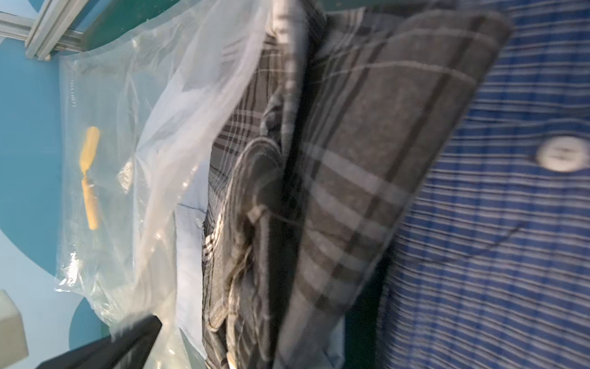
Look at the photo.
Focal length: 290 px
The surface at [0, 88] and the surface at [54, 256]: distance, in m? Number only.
0.343
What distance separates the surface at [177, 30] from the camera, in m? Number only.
0.327
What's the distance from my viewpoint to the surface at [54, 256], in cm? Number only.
58.7
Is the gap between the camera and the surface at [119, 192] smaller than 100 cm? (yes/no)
yes
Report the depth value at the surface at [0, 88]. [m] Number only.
0.520
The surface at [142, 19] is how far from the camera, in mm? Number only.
385
